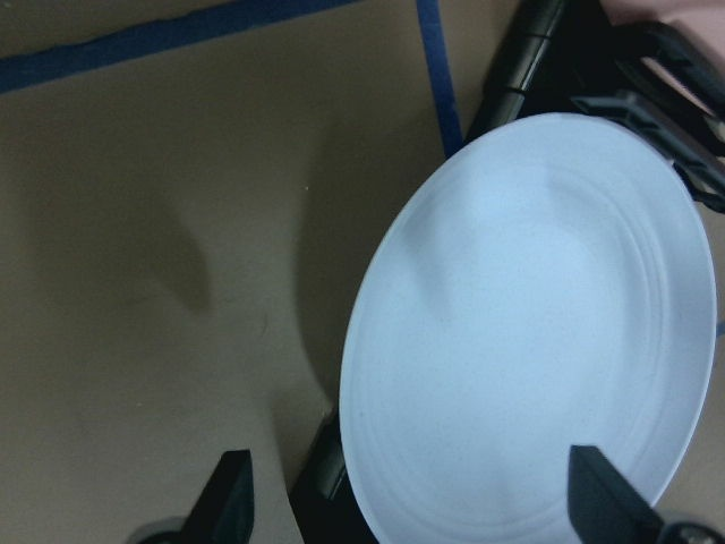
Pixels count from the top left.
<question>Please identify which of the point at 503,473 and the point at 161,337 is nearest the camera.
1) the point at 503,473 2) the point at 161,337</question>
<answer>2</answer>
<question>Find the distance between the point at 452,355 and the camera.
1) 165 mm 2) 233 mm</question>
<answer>2</answer>
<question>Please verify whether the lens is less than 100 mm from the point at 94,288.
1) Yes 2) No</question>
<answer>2</answer>
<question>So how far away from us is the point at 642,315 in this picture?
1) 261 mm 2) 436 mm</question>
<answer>1</answer>
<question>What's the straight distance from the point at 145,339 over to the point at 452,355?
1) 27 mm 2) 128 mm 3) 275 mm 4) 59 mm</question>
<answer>2</answer>
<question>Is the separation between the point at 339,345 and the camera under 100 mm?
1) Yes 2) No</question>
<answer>2</answer>
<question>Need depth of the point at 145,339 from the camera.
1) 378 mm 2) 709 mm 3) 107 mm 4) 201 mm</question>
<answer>4</answer>
